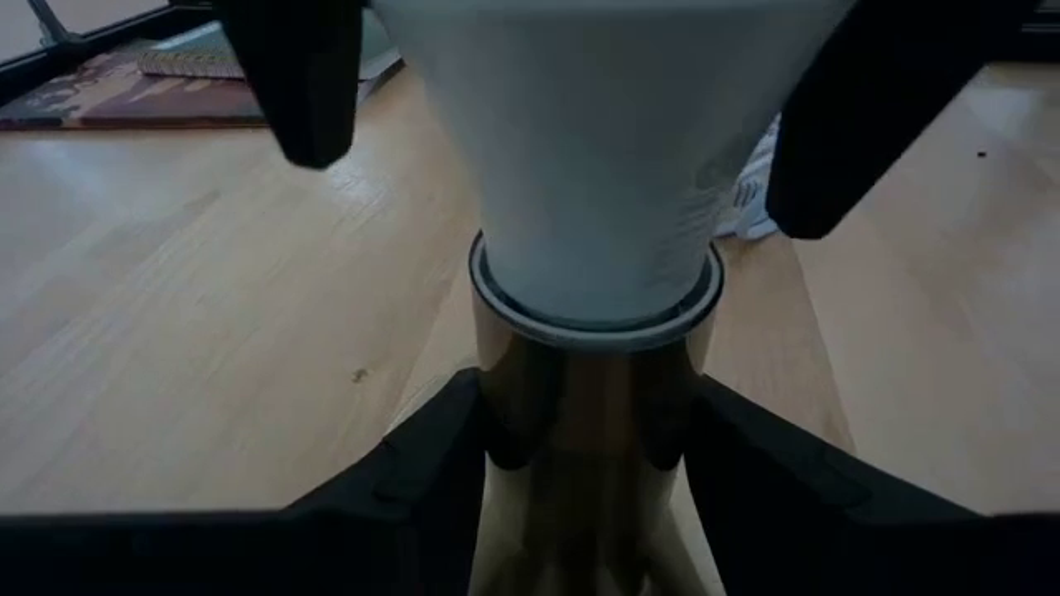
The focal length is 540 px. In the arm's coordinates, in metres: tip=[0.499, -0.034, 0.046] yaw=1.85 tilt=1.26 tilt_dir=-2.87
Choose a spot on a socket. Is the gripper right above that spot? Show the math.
Socket: at (587, 398)
Going straight down, the gripper lands at: (571, 516)
Error right in the picture ≈ -0.002 m
Error up in the picture ≈ -0.023 m (measured in the arm's xy plane; from this camera angle, the point appears above the landing spot)
Picture right, in the arm's axes = (cos(yaw), sin(yaw)) = (cos(1.85), sin(1.85)) = (-0.276, 0.961)
Picture up, in the arm's axes = (-sin(yaw), cos(yaw)) = (-0.961, -0.276)
Move = error right · picture right + error up · picture up = -0.002 · (-0.276, 0.961) + (-0.023) · (-0.961, -0.276) = (0.023, 0.004) m
Target = tip + move = (0.499, -0.034) + (0.023, 0.004) = (0.522, -0.030) m
Length of the move = √(0.023² + 0.004²) = 0.023 m
Lined up (within 0.02 m)? 0.023 ≥ 0.02, so no
